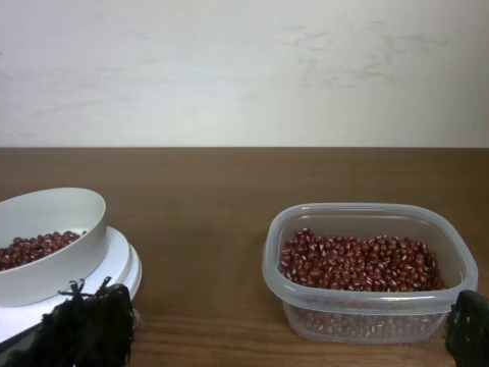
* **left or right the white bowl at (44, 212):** Left.
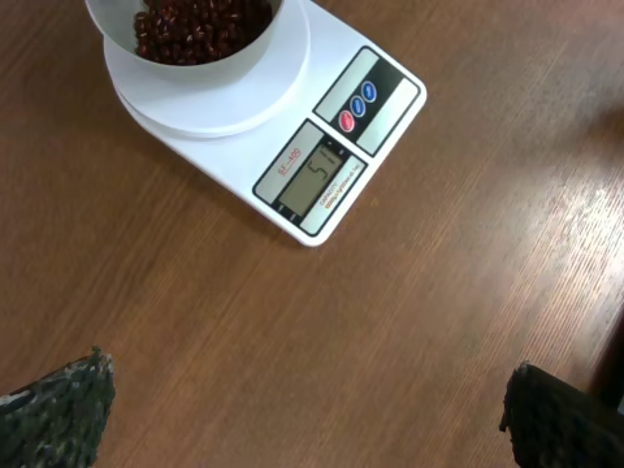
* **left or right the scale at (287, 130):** Left.
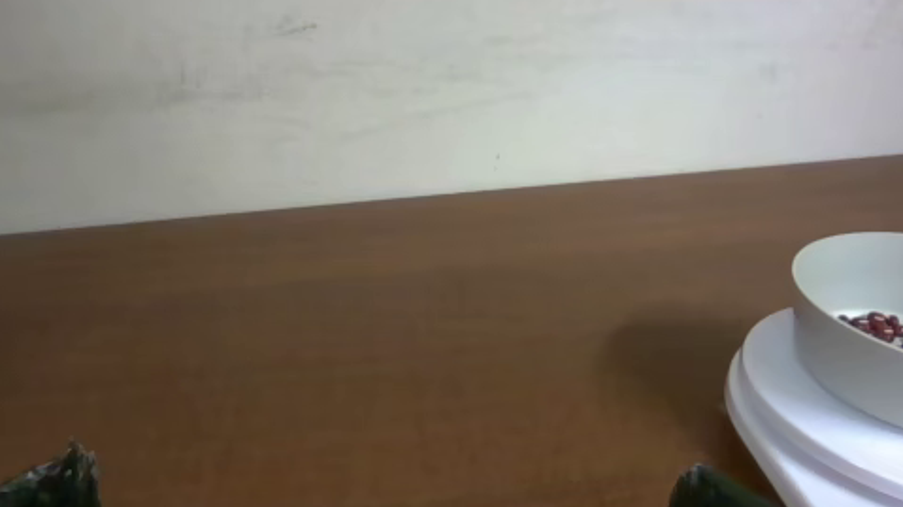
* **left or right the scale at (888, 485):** Right.
